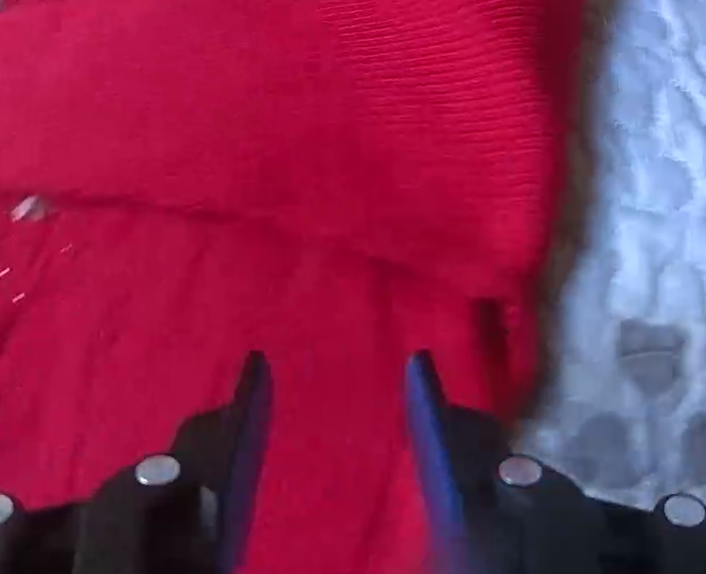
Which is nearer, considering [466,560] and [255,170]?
[466,560]

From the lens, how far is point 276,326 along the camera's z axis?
0.17 m

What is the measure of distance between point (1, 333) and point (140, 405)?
74 mm

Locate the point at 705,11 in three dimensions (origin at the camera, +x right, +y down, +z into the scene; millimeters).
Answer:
(143, -106, 168)

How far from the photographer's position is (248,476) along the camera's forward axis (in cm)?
9.1

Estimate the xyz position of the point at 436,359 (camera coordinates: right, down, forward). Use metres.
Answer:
(0.024, 0.022, 0.161)

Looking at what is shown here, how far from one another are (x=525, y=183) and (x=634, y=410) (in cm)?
7.6

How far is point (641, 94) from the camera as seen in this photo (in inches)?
6.62

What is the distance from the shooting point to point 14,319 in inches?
7.49

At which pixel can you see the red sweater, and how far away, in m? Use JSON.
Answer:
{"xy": [174, 149], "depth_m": 0.191}

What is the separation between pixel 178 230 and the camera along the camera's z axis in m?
0.19

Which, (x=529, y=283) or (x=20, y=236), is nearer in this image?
(x=529, y=283)

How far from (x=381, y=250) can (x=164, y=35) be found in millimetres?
130

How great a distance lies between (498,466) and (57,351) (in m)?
0.17

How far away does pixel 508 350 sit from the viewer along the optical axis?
0.16 metres

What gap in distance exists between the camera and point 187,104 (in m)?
0.19

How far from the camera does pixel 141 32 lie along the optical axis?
205 mm
